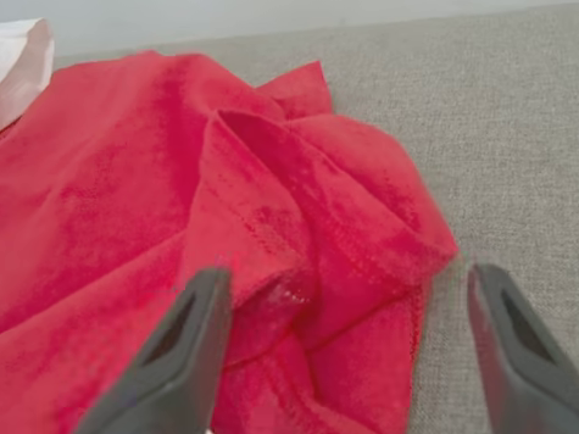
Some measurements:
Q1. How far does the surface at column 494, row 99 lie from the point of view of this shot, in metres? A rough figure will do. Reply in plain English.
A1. The range from the camera to the surface at column 494, row 99 is 0.23 m.

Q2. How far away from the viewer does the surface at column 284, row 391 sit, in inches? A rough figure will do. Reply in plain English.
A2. The distance from the camera to the surface at column 284, row 391 is 5 in.

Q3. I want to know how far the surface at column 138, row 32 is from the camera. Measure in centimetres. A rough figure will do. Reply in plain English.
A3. The depth of the surface at column 138, row 32 is 56 cm.

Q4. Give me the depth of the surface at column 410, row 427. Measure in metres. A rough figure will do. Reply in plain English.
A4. Relative to the camera, the surface at column 410, row 427 sits at a depth of 0.14 m.

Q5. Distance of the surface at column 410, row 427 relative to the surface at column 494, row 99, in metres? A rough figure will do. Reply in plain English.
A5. The distance from the surface at column 494, row 99 to the surface at column 410, row 427 is 0.14 m.

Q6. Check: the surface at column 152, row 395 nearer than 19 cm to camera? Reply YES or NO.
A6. YES

